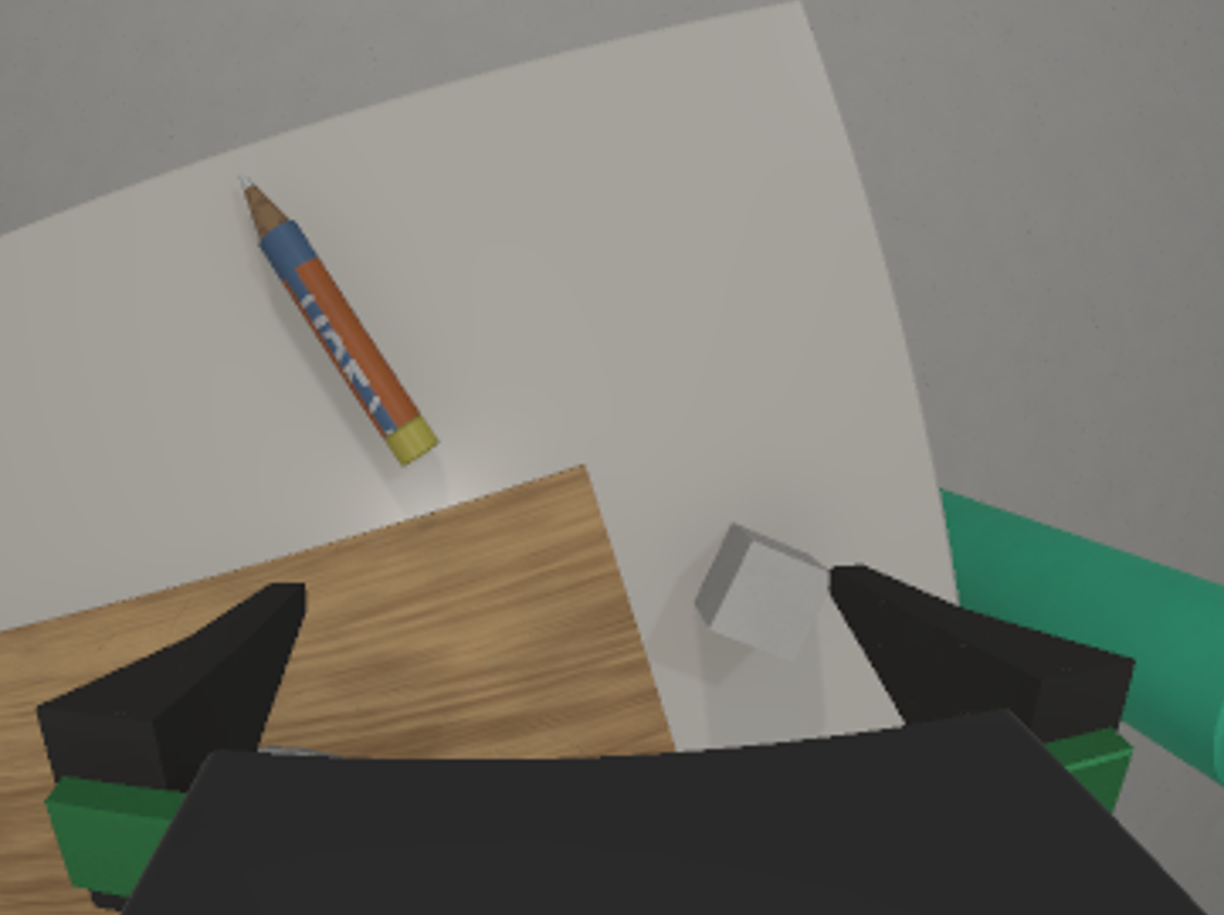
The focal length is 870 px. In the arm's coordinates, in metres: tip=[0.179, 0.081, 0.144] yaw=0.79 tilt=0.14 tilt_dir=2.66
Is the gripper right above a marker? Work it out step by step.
Marker: at (340, 330)
Where the gripper would land: (560, 475)
Error right in the image ≈ -0.073 m
Error up in the image ≈ 0.051 m
Image right, in the arm's axes = (cos(yaw), sin(yaw)) = (cos(0.79), sin(0.79)) = (0.704, 0.710)
Image up, in the arm's axes = (-sin(yaw), cos(yaw)) = (-0.710, 0.704)
Move = error right * image right + error up * image up = -0.073 * (0.704, 0.710) + 0.051 * (-0.710, 0.704) = (-0.088, -0.016) m
Target = tip + move = (0.179, 0.081) + (-0.088, -0.016) = (0.091, 0.065) m
Distance to move = sqrt((-0.088)^2 + (-0.016)^2) = 0.089 m
Lined up (within 0.02 m)? 0.089 >= 0.02, so no
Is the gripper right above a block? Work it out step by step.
Block: at (764, 591)
Where the gripper would land: (560, 475)
Error right in the image ≈ 0.066 m
Error up in the image ≈ -0.036 m
Image right, in the arm's axes = (cos(yaw), sin(yaw)) = (cos(0.79), sin(0.79)) = (0.704, 0.710)
Image up, in the arm's axes = (-sin(yaw), cos(yaw)) = (-0.710, 0.704)
Move = error right * image right + error up * image up = 0.066 * (0.704, 0.710) + (-0.036) * (-0.710, 0.704) = (0.072, 0.022) m
Target = tip + move = (0.179, 0.081) + (0.072, 0.022) = (0.251, 0.103) m
Distance to move = sqrt(0.072^2 + 0.022^2) = 0.075 m
Lined up (within 0.02 m)? 0.075 >= 0.02, so no
